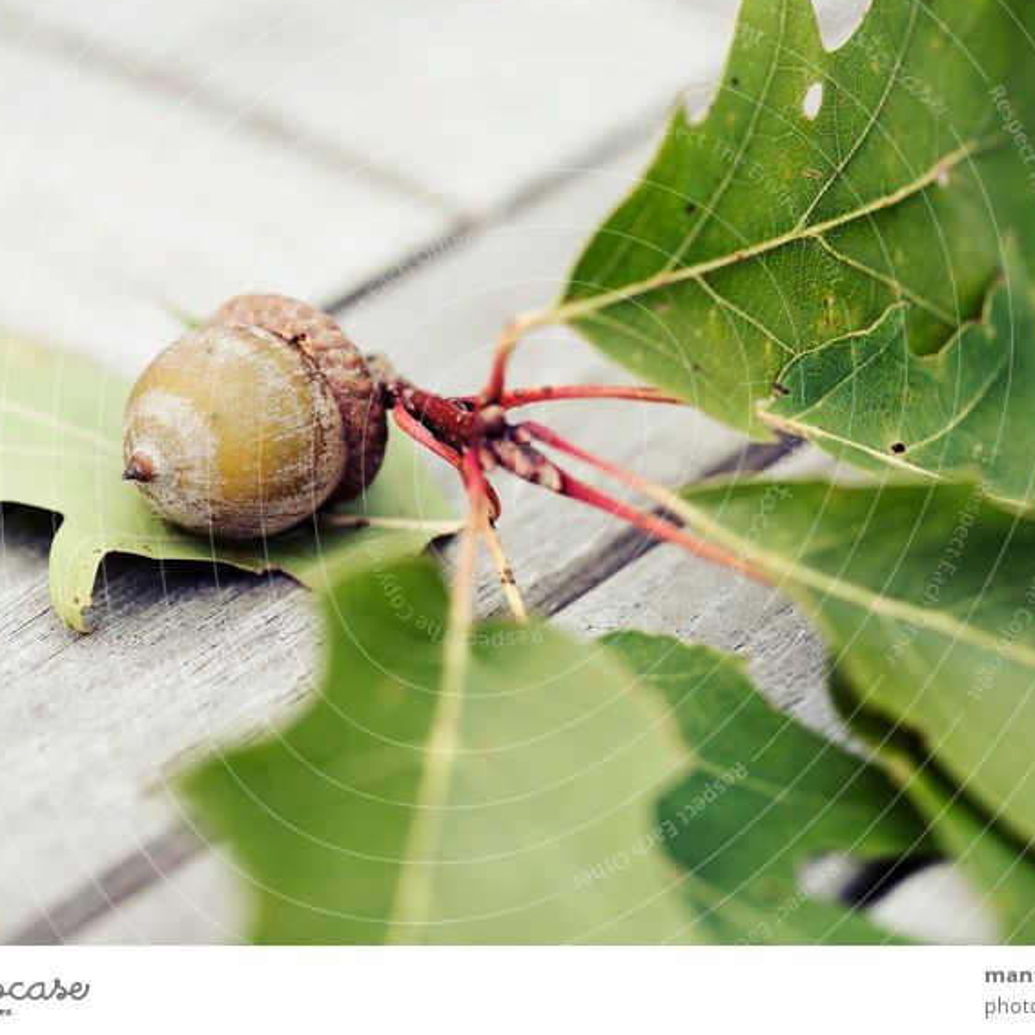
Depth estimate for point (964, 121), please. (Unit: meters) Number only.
0.214
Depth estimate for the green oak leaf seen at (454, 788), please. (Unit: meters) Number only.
0.166
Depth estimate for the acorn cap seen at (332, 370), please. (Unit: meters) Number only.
0.194
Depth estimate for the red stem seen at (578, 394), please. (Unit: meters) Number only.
0.197
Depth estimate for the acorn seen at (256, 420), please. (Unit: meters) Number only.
0.186
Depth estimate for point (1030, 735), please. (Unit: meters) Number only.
0.181
